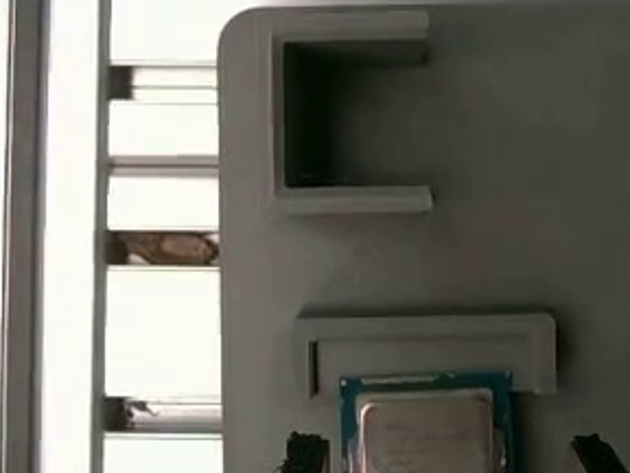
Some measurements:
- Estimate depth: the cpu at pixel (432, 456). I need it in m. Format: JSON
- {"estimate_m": 0.191}
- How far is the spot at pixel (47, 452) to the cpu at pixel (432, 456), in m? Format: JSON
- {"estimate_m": 0.094}
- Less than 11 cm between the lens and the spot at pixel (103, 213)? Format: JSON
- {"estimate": false}
